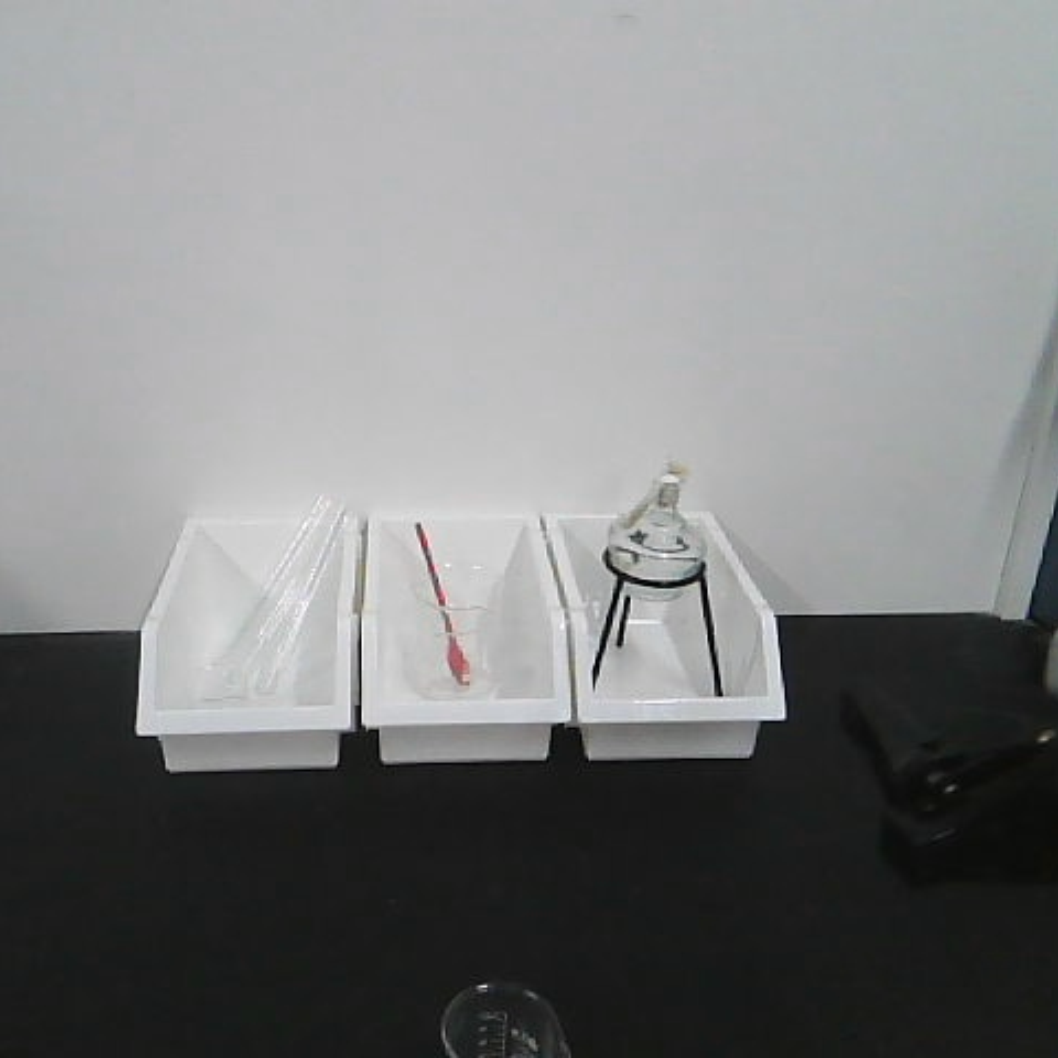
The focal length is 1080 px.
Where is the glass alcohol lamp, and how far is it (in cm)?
(649, 565), 86.1 cm
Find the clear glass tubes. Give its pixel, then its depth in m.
(292, 598), 0.966 m
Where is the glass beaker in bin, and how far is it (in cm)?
(452, 640), 92.3 cm
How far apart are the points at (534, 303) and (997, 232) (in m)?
0.39
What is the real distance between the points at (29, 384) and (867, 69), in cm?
72.6
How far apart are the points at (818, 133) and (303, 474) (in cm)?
51.1
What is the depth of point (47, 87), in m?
0.82
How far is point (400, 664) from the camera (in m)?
0.96
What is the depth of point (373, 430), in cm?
94.5
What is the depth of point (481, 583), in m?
0.98
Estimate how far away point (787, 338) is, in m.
0.93
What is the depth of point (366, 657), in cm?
80.8
